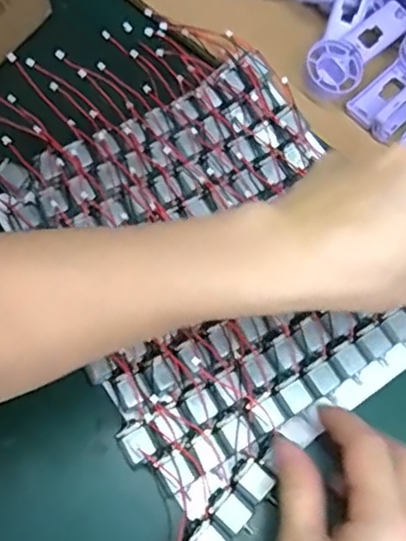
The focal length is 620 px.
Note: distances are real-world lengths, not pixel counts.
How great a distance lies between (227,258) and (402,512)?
136mm

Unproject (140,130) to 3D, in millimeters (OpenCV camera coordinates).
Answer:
(-43, -96, 425)

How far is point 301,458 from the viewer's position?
1.008ft

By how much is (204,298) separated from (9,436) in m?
0.165

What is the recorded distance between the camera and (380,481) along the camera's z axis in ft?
0.915

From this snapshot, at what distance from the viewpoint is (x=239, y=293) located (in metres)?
0.272

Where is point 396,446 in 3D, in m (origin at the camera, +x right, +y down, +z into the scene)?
(0.095, 0.087, 0.301)

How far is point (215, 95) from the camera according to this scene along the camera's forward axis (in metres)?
0.435

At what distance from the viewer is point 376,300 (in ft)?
0.926

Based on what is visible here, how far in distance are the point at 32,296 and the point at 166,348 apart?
4.65 inches

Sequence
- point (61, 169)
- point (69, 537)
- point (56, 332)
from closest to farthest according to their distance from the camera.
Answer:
point (56, 332) → point (69, 537) → point (61, 169)

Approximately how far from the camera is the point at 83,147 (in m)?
0.419

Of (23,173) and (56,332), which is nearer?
(56,332)

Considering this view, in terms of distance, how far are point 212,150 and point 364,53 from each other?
127 millimetres

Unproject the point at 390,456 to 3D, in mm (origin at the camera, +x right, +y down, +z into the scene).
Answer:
(90, 89, 291)

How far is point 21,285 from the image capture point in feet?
0.874

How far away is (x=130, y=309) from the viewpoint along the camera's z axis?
269 mm

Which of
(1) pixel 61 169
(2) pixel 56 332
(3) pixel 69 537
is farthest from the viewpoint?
(1) pixel 61 169

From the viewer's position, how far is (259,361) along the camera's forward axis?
1.192ft

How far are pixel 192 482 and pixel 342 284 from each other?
0.145 m

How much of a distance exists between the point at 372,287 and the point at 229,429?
0.414ft

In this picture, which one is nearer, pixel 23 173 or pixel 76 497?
pixel 76 497

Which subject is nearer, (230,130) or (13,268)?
(13,268)
